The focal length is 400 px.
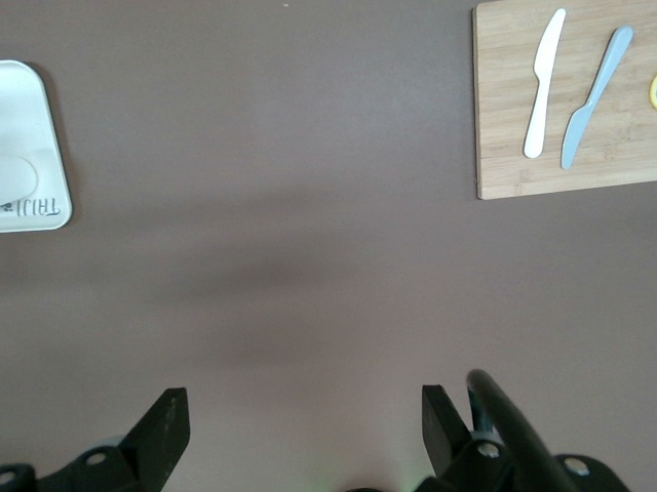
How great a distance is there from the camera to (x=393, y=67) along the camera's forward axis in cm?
50.5

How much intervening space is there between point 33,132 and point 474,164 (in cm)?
59.6

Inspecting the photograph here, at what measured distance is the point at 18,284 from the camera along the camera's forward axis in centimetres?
58.7

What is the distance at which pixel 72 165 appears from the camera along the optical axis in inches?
21.35

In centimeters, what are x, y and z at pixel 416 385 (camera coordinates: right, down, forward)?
(13.3, 21.6, 61.9)

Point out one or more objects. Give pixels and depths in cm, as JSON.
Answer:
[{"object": "board", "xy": [565, 104], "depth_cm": 49.9}]

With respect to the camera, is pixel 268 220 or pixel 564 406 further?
pixel 564 406

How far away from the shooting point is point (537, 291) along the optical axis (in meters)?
0.577

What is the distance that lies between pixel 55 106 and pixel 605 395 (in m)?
0.906

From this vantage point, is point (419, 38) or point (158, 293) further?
point (158, 293)

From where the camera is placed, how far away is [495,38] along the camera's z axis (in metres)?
0.483

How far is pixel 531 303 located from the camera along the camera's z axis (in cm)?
58.2

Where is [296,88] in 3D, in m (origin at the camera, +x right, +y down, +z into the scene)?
(-0.045, -0.207, 0.514)

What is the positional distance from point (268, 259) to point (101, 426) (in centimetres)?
40.7

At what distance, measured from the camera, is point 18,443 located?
0.656 m

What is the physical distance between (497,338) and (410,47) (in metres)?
0.430

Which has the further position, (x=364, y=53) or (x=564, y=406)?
(x=564, y=406)

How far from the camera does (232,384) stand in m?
0.623
